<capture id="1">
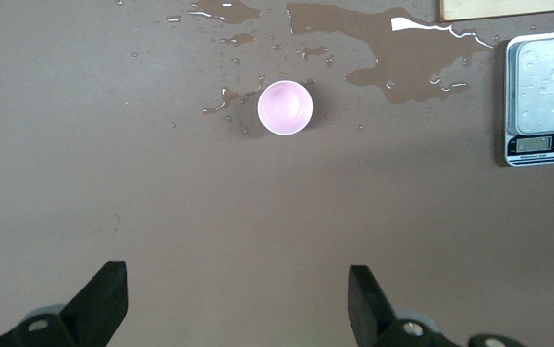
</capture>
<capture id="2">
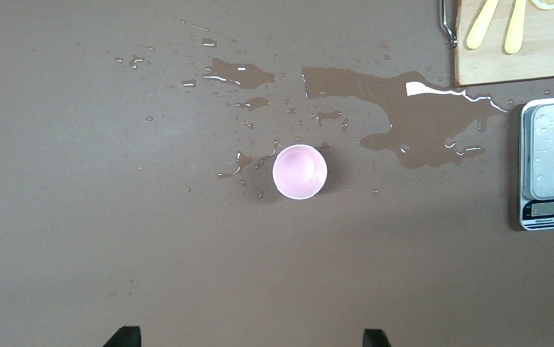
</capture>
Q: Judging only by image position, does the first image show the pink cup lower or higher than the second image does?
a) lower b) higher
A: b)
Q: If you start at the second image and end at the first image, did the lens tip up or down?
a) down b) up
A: a)
